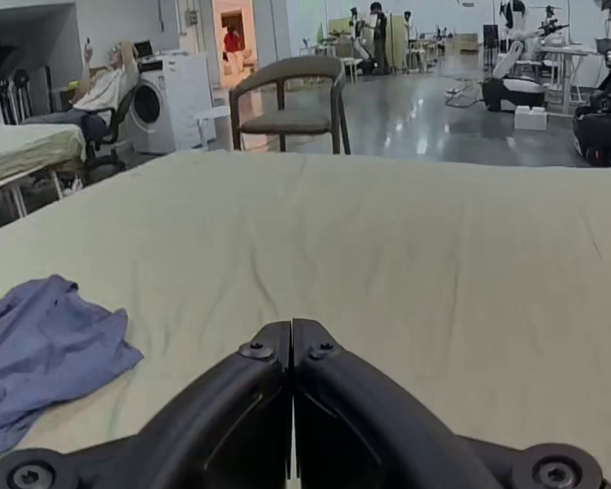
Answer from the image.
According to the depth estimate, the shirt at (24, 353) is 42.8 centimeters from the camera.
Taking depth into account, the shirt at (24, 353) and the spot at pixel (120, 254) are 32.0 centimeters apart.
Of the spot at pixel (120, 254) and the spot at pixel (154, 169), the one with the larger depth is the spot at pixel (154, 169).
